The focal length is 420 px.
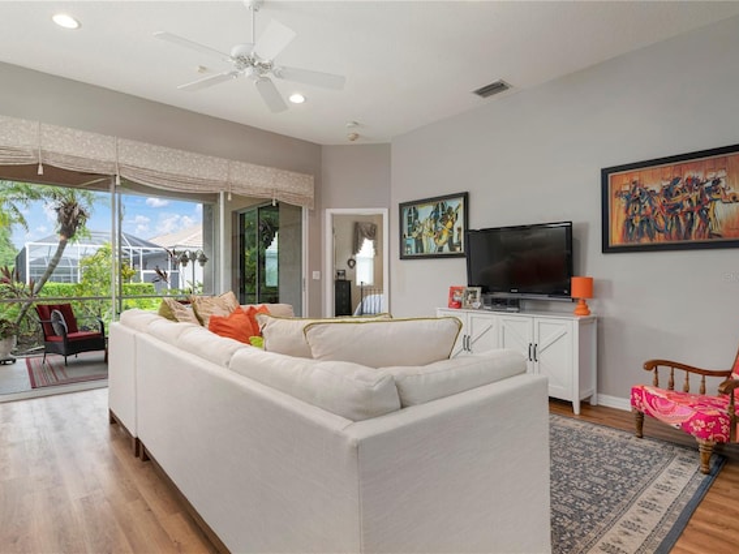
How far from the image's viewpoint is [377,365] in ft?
4.87

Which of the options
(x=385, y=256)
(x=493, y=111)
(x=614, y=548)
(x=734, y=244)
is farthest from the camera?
(x=385, y=256)

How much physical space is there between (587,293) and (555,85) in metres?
2.00

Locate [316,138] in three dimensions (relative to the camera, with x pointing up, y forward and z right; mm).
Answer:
(1887, 5703, -738)

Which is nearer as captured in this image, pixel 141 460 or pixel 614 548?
pixel 614 548

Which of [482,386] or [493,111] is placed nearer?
[482,386]

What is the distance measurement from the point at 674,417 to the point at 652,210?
5.60 ft

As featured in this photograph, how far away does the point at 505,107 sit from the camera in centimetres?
441

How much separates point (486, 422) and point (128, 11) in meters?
3.46

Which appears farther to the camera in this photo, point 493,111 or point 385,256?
point 385,256

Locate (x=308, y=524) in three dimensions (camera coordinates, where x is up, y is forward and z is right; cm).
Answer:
(-65, 109, -16)

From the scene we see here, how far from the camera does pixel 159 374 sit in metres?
2.07

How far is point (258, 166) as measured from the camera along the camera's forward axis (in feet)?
17.2

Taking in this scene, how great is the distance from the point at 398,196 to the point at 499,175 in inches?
58.7

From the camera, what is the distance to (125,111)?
4.23 meters

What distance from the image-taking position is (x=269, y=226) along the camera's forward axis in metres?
5.65

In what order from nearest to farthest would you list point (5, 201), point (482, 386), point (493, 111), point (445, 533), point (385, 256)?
point (445, 533)
point (482, 386)
point (5, 201)
point (493, 111)
point (385, 256)

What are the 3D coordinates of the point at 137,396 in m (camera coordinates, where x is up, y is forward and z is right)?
(-0.71, 2.42, -1.37)

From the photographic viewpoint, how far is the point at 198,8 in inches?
113

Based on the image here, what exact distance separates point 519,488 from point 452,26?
3088mm

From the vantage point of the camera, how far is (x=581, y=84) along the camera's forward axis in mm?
3853

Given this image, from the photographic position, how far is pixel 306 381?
4.00 ft

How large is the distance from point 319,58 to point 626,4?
2256mm
